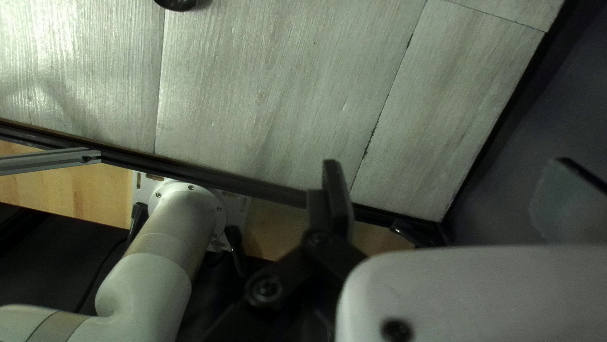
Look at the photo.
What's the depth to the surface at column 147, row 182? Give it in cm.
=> 53.7 centimeters
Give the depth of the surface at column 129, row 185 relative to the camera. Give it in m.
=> 0.545 meters
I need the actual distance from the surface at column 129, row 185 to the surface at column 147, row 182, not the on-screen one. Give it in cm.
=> 3.4 centimeters
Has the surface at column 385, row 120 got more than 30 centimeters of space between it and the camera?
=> Yes
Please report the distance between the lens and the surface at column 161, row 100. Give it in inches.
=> 18.7 inches
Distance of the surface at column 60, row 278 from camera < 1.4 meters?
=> Yes
